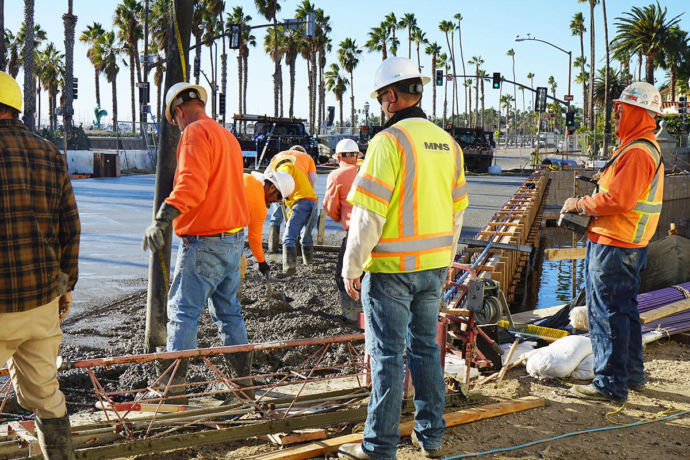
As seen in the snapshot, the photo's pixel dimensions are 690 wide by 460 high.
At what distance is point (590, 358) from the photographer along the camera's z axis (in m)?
5.45

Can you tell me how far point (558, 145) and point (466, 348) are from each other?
5746cm

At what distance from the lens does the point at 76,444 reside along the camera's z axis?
3727mm

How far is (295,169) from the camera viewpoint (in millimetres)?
9609

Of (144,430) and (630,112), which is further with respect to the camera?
(630,112)

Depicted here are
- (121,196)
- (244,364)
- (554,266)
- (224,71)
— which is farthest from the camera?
(224,71)

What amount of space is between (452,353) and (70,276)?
295cm

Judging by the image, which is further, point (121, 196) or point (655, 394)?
point (121, 196)

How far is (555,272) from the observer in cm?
1419

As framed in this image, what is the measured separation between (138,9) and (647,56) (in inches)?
1559

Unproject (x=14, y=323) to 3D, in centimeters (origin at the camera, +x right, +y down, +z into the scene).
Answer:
(-143, 40, 298)

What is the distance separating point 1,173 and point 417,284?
79.8 inches

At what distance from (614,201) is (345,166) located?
3534 mm

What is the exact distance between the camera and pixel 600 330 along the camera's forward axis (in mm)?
4931

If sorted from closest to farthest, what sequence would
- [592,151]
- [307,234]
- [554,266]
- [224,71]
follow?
[307,234], [554,266], [592,151], [224,71]

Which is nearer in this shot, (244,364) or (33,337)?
(33,337)

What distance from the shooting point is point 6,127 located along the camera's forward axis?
3.03 meters

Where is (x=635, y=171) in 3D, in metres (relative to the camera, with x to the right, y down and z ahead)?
(1.95, -0.39, 4.77)

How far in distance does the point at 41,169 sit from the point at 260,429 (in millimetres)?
1925

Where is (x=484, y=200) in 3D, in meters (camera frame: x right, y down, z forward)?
(4.38, -0.91, 22.17)

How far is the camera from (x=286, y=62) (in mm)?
65875

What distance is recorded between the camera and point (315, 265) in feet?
34.3

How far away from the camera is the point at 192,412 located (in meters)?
4.27
